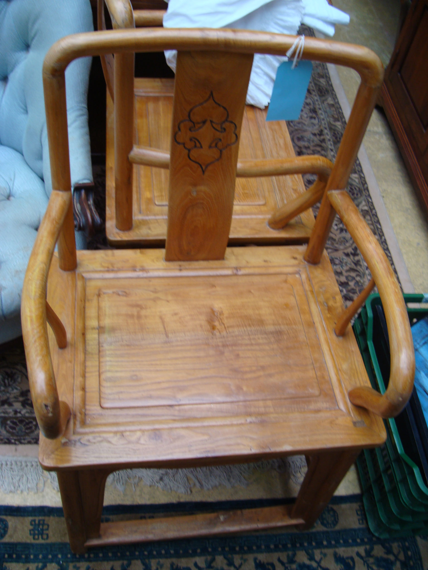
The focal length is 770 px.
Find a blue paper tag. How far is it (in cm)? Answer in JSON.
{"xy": [289, 91], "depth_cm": 133.5}
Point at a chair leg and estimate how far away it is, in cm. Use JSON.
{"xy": [82, 504], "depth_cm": 140.9}
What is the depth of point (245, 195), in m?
1.755
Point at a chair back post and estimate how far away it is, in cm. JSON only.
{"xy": [60, 161], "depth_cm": 132.0}
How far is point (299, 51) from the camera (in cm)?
126.4
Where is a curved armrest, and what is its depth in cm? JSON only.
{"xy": [36, 321], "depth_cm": 118.2}
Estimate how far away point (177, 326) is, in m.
1.448
